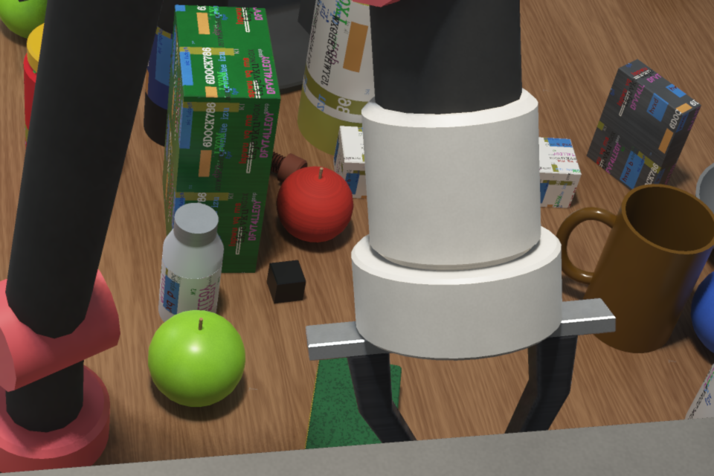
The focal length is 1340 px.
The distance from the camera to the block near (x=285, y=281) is 99 cm.
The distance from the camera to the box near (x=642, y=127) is 112 cm.
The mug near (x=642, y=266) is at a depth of 96 cm.
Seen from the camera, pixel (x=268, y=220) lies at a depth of 106 cm.
